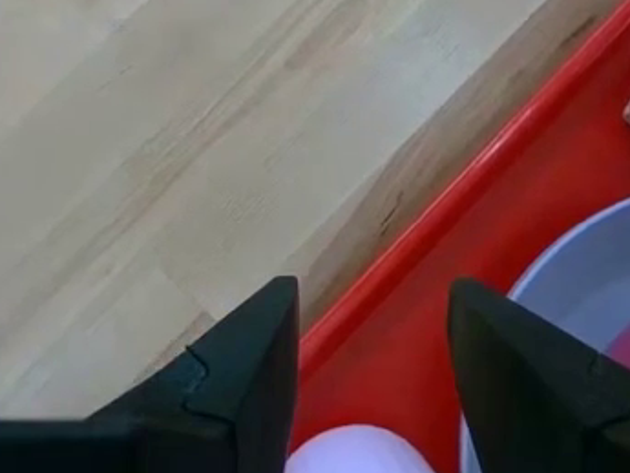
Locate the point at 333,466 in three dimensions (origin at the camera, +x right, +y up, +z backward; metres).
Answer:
(0.008, -0.098, -0.257)

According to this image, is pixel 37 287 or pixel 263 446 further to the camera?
pixel 37 287

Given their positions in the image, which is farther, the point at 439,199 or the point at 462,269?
the point at 462,269

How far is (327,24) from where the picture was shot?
0.942 ft

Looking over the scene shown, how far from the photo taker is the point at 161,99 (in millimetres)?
278

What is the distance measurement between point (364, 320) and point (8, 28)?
8.53 inches

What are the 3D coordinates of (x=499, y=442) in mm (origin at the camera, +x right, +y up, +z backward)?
(26, -29, -84)

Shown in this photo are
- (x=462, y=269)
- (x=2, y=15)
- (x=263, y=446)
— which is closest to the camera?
(x=263, y=446)

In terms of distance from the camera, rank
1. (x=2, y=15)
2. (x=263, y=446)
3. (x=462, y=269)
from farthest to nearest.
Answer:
(x=462, y=269) → (x=2, y=15) → (x=263, y=446)

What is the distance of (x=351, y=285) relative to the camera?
28.6 cm

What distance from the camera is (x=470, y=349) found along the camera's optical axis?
0.307ft

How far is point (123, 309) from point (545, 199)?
222mm

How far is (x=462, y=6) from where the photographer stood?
0.297m

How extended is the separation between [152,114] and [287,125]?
2.53 inches

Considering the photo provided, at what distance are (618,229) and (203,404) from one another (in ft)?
0.919

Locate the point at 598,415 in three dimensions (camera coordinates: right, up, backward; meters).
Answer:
(0.029, -0.018, -0.061)

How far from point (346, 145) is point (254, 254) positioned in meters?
0.071

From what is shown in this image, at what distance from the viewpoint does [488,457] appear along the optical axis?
0.290 feet

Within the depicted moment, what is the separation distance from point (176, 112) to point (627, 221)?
0.746 feet

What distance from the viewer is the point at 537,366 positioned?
72mm

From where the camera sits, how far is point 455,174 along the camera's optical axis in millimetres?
304

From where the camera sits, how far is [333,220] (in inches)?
11.68

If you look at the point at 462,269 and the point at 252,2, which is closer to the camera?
the point at 252,2
